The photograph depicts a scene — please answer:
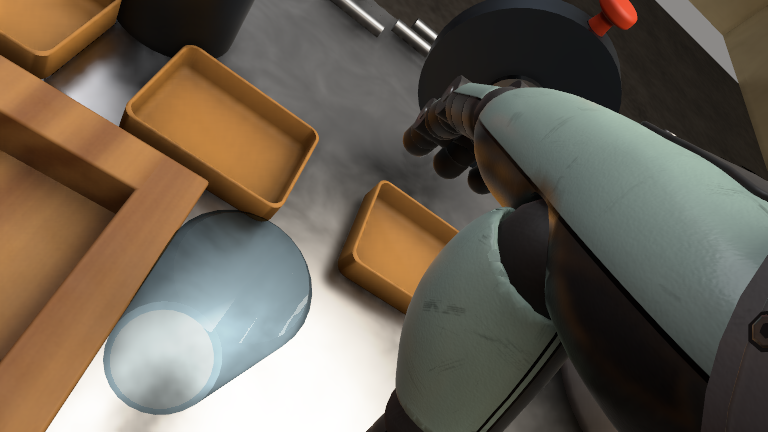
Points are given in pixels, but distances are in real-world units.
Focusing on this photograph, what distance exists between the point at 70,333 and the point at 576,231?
237 millimetres

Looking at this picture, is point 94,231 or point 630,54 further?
point 630,54

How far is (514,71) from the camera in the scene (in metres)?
0.438

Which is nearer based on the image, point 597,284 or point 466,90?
point 597,284

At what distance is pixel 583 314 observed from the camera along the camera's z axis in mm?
72

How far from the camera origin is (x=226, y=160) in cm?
39.6

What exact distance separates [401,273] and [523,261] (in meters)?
0.358

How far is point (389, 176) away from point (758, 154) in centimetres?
527.5

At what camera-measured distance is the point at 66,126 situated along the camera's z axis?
0.918 ft

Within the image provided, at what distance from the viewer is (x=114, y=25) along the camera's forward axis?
39.9cm

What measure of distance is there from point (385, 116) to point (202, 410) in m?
0.324

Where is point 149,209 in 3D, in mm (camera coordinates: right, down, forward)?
(-125, -3, 284)

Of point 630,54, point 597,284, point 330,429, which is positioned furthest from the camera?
point 630,54

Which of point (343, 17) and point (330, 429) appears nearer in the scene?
point (330, 429)

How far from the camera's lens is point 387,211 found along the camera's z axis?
1.528 ft

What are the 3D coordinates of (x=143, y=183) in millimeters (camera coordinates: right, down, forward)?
(-131, -18, 289)

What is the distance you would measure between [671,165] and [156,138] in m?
0.335

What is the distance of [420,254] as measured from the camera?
46.5 centimetres

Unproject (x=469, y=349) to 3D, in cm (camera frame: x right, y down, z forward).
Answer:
(1.5, 2.3, 9.2)

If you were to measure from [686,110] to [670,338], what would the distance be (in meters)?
4.661

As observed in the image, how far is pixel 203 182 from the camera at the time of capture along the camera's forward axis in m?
0.310

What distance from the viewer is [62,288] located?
0.244 metres

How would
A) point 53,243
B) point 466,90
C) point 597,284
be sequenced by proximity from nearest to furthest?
point 597,284, point 466,90, point 53,243
